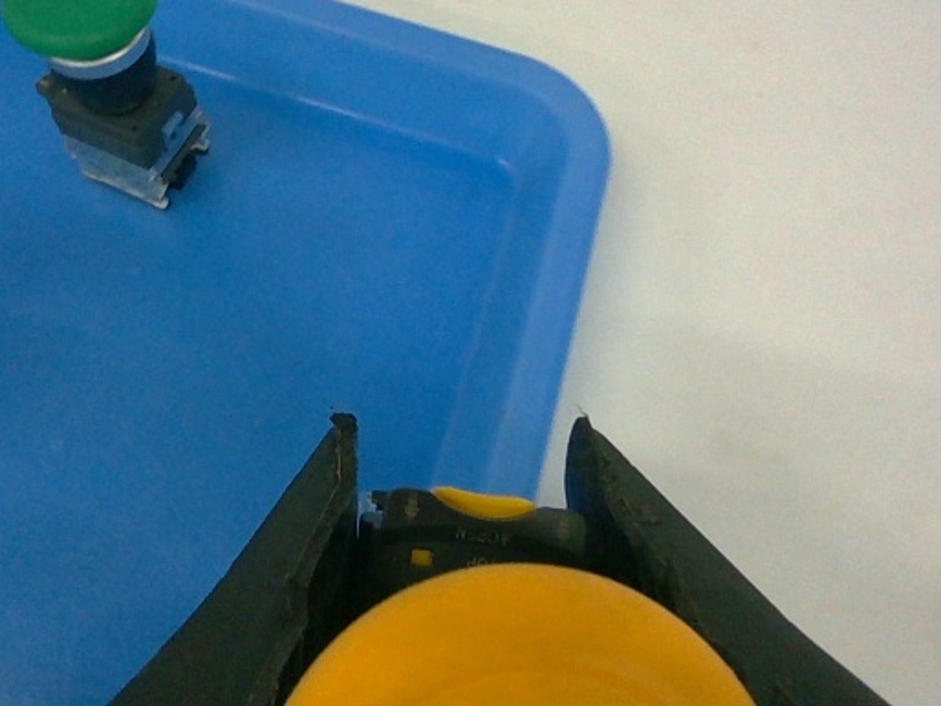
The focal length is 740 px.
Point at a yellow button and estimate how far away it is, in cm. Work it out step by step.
Pixel: (484, 505)
Opposite edges: (439, 498), (531, 511)
Size in pixels = √((531 − 439)² + (511 − 498)²) = 93 px
True size ≈ 1.1 cm
Depth = focal length × true size / size in pixels = 740 × 1.1 / 93 = 8.8 cm
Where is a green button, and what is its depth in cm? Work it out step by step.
Pixel: (77, 0)
Opposite edges: (2, 0), (156, 0)
Size in pixels = 156 − 2 = 154 px
True size ≈ 3.8 cm
Depth = focal length × true size / size in pixels = 740 × 3.8 / 154 = 18.3 cm
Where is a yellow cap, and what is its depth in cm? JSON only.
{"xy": [513, 633], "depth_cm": 6.2}
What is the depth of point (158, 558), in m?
0.196
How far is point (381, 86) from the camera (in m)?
0.257
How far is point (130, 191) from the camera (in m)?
0.239
